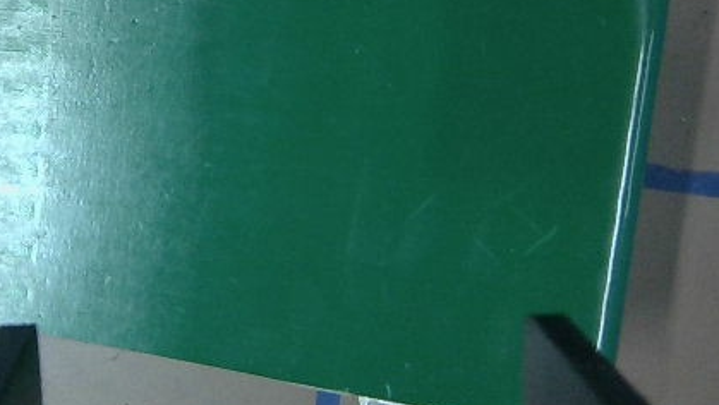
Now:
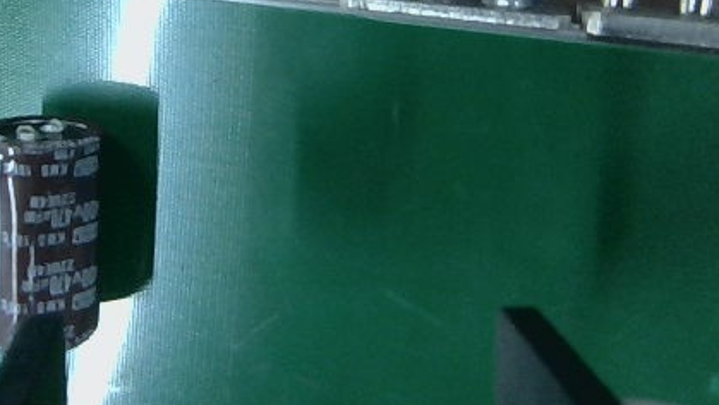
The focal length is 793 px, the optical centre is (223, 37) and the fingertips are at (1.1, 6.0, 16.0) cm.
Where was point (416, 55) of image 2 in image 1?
out of view
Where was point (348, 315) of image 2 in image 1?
[251, 181]
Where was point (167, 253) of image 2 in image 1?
[106, 134]
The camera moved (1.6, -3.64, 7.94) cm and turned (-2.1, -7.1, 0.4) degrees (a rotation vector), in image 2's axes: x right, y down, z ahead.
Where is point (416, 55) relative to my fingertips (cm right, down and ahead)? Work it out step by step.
Same point in image 1: out of view, so can't triangulate
Depth by eye ≈ 17.5 cm
Right of the camera = (x - centre x) × depth / focal length = (416 - 223) × 17.5 / 793 = 4.3 cm
Down from the camera = (y - centre y) × depth / focal length = (55 - 37) × 17.5 / 793 = 0.4 cm
Offset = (right, down, depth) - fingertips = (4.3, 0.4, 17.5) - (1.1, 6.0, 16.0) = (3.2, -5.6, 1.5) cm
Between the fingers? no
